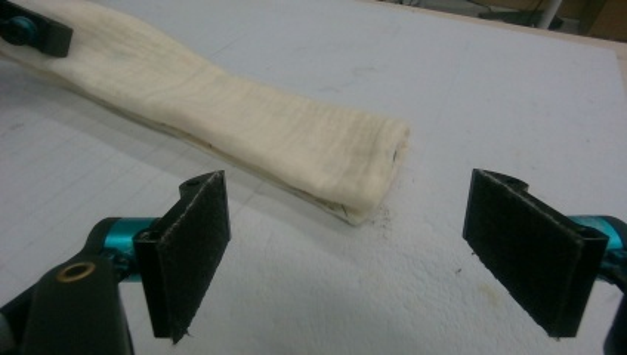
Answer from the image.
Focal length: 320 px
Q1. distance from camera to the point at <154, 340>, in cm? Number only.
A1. 12.9

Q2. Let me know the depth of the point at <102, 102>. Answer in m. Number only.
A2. 0.244

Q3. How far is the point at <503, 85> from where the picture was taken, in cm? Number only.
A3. 26.0

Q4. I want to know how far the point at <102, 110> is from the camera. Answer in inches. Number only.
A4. 9.4

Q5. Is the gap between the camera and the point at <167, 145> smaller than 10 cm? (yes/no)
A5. No

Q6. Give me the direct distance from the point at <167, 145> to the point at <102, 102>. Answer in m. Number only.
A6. 0.082

